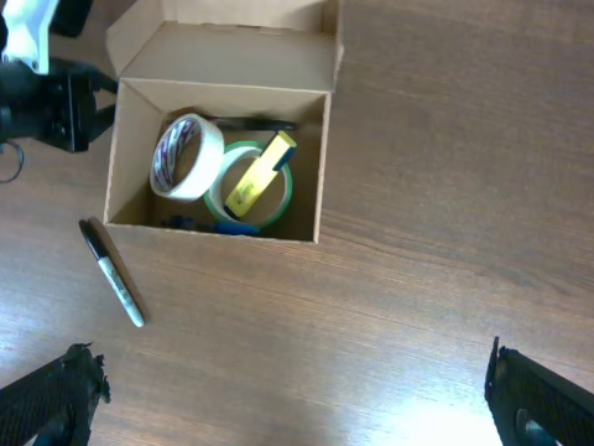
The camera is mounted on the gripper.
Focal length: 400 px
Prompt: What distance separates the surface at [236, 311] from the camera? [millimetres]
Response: Roughly 448 mm from the viewpoint.

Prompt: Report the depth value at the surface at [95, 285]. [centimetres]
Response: About 45.4 cm.

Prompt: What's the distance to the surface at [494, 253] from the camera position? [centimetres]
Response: Around 44.1 cm.

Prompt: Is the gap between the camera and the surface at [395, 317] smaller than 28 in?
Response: yep

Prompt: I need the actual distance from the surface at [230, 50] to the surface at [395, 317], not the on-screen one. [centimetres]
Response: roughly 32.8 cm

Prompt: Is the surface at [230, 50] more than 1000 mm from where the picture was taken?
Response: nope

